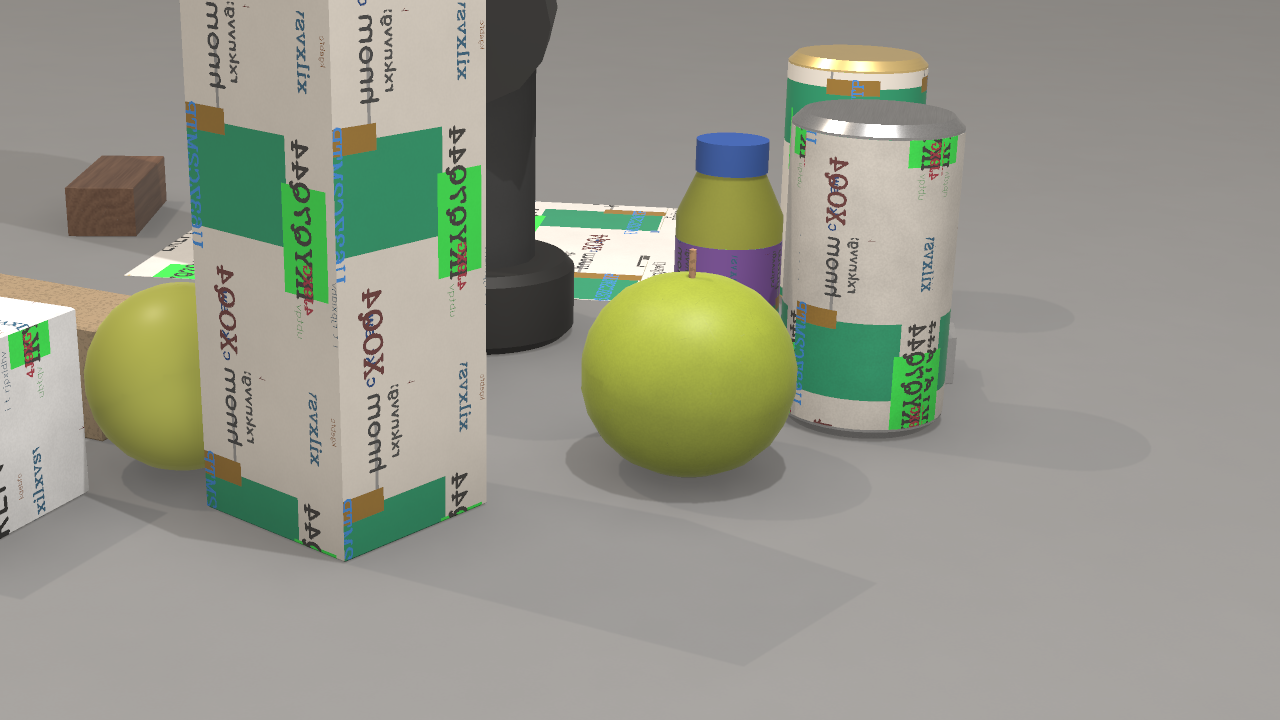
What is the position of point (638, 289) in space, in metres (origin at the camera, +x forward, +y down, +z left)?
(0.607, -0.025, 0.001)

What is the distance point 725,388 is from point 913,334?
102 millimetres

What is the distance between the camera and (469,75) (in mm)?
542

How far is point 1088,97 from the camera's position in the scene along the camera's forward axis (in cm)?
149.3

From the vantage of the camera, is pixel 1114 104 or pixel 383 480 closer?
pixel 383 480

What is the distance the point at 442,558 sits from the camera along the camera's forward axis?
549mm

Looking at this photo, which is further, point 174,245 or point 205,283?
point 174,245

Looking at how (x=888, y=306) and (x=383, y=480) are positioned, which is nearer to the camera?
(x=383, y=480)

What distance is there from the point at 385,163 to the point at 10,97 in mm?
938

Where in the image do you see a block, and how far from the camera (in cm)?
(116, 196), 92.9 cm

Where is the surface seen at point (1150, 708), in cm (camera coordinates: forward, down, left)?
(46.9, 9.5, -13.9)

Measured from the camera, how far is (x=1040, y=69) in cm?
165.1

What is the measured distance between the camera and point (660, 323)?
1.929 ft

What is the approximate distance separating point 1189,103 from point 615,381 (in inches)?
40.61

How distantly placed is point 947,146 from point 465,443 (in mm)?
211

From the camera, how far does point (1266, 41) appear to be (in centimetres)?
191.1

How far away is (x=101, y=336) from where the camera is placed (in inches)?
23.23

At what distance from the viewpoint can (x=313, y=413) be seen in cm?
53.6
